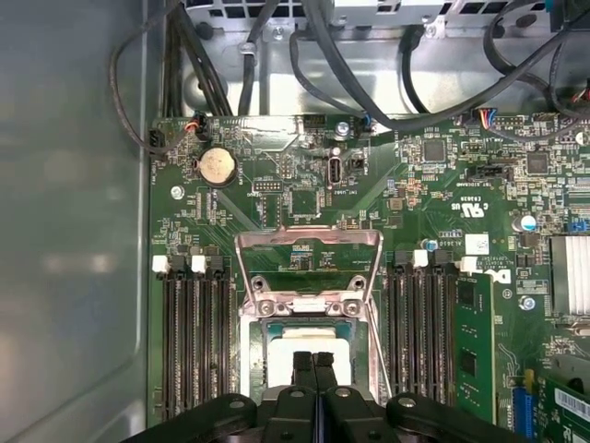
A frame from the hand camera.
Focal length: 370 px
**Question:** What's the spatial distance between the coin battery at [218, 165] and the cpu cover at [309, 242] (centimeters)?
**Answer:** around 6.6 cm

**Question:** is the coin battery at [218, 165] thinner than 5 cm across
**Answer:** yes

